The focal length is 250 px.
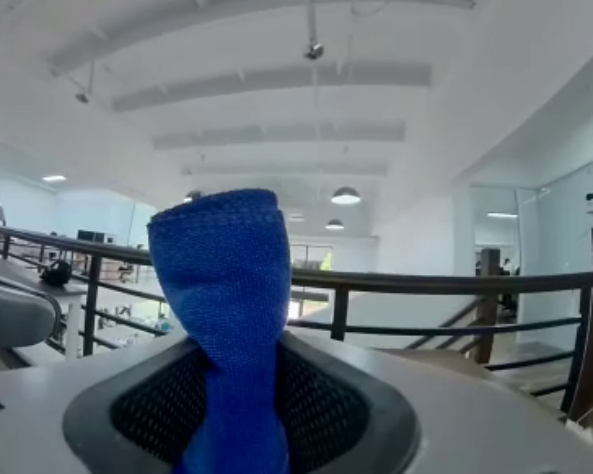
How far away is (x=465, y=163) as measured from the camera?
2.68 meters

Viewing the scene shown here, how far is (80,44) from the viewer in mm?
1935

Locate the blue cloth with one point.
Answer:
[227,287]

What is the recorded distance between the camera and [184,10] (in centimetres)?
193.9

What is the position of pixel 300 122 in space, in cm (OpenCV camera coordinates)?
(13.7, -218.8, 451.4)

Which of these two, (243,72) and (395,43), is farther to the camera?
(243,72)

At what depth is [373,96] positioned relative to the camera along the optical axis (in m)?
3.74

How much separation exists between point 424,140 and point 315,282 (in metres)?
3.83

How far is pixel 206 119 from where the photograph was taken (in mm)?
4264

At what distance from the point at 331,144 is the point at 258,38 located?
2774 millimetres

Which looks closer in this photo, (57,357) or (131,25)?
(57,357)

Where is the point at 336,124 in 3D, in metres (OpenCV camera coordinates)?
(0.830, -2.139, 4.546)

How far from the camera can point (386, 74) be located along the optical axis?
10.733 ft

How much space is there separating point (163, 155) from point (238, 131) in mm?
2210

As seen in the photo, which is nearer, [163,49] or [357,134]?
[163,49]

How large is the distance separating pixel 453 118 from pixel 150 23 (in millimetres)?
3974

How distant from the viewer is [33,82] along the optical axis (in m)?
1.97

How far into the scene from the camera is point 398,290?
1053 mm
